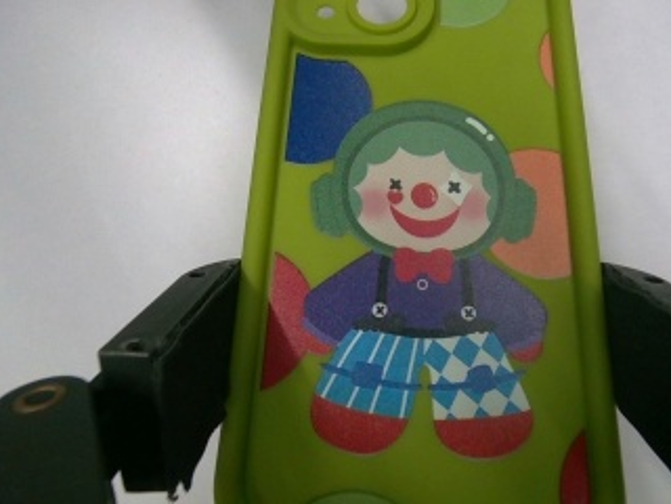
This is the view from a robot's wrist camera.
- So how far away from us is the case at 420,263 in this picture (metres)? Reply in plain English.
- Looking through the camera, the case at 420,263 is about 0.083 metres away.
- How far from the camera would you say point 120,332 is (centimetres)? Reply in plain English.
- Point 120,332 lies at roughly 6.5 centimetres from the camera.
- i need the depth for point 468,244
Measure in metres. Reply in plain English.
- Point 468,244 has a depth from the camera of 0.083 metres.
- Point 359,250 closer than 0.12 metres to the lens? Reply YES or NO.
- YES.
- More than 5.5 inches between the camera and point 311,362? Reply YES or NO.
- NO.
